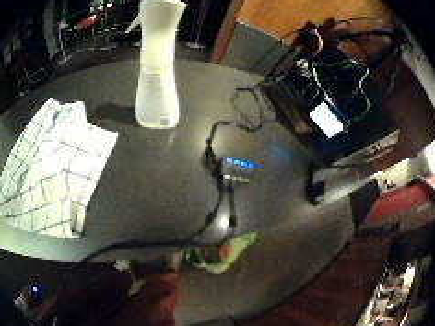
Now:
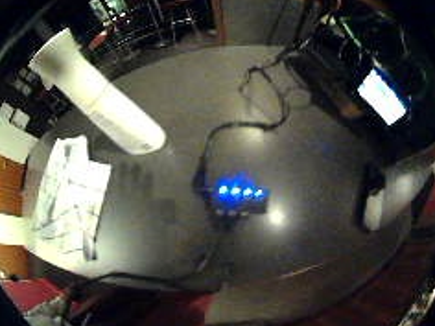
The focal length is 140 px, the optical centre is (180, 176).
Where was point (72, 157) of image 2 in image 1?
[65, 120]
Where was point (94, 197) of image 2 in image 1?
[94, 162]
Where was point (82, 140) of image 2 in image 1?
[78, 106]
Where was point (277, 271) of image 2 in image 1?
[264, 226]
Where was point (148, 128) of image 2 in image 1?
[175, 105]
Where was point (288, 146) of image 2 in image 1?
[262, 143]
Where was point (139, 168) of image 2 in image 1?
[151, 139]
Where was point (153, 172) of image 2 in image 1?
[166, 144]
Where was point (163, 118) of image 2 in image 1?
hidden
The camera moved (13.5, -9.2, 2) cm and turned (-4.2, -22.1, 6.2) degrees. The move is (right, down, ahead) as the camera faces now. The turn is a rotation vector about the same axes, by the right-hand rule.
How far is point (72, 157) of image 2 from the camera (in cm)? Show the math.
In image 1: (65, 120)
Lens distortion: too large to triangulate
Estimated depth ≈ 36.3 cm
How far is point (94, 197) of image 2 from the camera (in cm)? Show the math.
In image 1: (94, 162)
Lens distortion: too large to triangulate
Estimated depth ≈ 30.6 cm
